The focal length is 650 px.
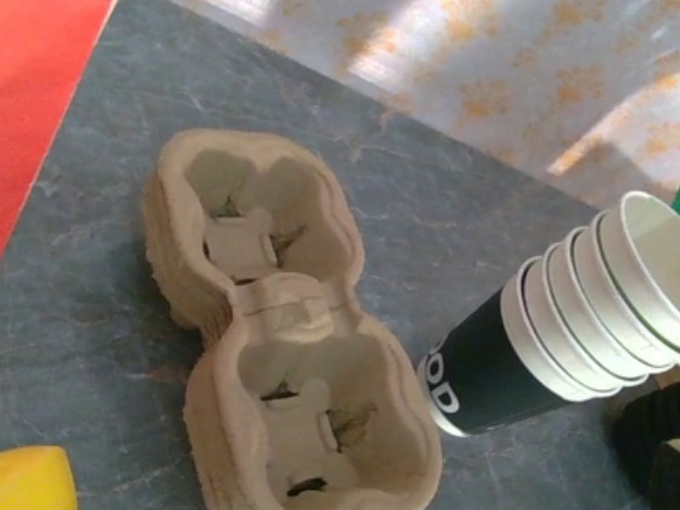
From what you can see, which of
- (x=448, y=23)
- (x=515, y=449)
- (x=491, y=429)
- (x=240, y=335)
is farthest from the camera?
(x=448, y=23)

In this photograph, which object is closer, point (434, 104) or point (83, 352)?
point (83, 352)

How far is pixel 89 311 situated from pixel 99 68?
7.06 inches

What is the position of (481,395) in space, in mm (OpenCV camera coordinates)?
(84, 83, 388)

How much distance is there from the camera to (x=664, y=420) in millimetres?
468

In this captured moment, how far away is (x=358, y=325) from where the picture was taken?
1.070 feet

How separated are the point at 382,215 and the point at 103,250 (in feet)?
0.736

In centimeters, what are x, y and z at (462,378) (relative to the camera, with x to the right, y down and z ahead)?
(7.5, 7.5, 39.4)

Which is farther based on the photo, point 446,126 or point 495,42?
point 446,126

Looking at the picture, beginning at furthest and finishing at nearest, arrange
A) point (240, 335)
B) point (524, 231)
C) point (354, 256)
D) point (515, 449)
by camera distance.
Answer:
point (524, 231), point (515, 449), point (354, 256), point (240, 335)

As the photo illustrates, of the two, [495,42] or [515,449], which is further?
[495,42]

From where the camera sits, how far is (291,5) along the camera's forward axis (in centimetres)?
54.5

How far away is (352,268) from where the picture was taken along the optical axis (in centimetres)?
34.2

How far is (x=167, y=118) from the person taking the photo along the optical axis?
1.431 feet

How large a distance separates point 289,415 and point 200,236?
98 mm

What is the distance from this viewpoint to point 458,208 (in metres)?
0.574

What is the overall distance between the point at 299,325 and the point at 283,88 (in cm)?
28.0

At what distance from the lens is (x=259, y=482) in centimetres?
25.2

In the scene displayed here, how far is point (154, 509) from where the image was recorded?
0.987 feet

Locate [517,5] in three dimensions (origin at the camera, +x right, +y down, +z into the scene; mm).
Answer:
(155, -218, 557)

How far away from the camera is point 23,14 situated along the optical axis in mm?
155

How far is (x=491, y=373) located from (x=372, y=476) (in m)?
0.102

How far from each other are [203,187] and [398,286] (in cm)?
18.1
